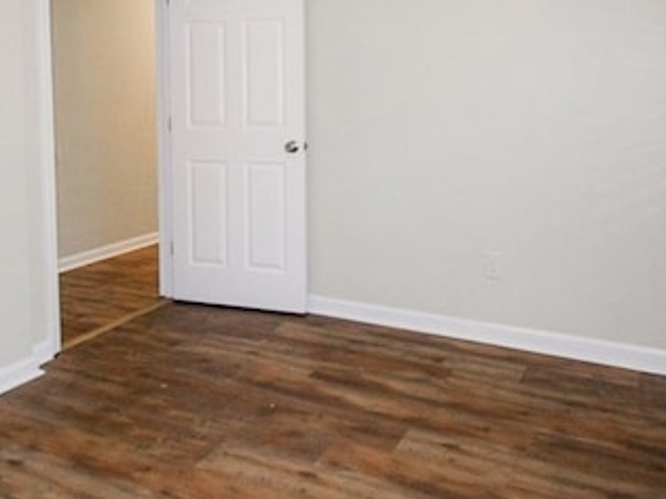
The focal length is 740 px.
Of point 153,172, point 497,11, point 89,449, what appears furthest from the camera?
point 153,172

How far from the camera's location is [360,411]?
3018mm

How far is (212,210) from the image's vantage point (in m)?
4.39

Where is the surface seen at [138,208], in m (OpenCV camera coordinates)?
(-1.67, -0.35, 6.23)

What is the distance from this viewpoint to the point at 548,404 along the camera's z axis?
3.15m

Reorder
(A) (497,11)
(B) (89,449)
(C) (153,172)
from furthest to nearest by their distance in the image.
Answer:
(C) (153,172) → (A) (497,11) → (B) (89,449)

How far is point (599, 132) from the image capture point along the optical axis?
3566 mm

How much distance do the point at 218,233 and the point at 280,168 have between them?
561 millimetres

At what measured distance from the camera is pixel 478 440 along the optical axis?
278cm

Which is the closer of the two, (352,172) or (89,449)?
(89,449)

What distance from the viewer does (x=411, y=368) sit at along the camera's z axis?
11.5ft

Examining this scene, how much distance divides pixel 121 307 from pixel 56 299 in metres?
0.90

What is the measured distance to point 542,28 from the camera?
3.63 meters

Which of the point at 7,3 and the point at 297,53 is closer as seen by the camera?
the point at 7,3

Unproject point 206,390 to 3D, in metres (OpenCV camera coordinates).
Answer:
(-0.55, 0.61, 3.18)

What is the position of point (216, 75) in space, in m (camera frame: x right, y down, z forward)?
(-0.68, -1.01, 4.26)

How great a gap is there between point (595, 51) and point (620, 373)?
1.48m

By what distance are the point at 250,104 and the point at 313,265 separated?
1001 mm

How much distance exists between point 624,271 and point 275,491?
6.80 ft

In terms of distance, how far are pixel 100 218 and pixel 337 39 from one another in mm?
2691

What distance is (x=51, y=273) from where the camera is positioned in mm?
3483

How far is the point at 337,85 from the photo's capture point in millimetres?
4158

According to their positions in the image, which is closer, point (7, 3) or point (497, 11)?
point (7, 3)
